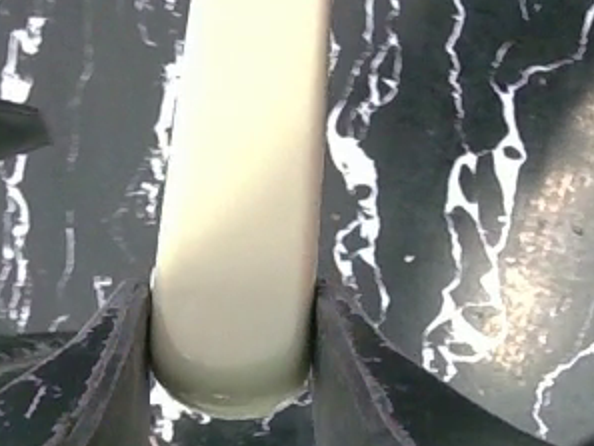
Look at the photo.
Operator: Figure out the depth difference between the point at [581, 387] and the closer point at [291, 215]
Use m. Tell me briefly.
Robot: Just about 0.139 m.
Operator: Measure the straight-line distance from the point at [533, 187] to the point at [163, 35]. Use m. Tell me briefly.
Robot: Around 0.182 m, point to point.
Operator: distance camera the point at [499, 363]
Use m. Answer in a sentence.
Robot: I'd say 0.291 m.
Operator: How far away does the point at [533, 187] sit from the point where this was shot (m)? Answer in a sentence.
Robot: The point at [533, 187] sits about 0.273 m away.
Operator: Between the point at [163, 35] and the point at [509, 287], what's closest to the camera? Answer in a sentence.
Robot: I'd say the point at [509, 287].
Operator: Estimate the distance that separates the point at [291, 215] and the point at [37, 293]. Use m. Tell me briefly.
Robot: Best guess: 0.349 m.
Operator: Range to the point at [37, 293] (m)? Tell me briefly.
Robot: 0.448 m.
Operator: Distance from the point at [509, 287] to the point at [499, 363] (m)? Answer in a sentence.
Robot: That's roughly 0.029 m.
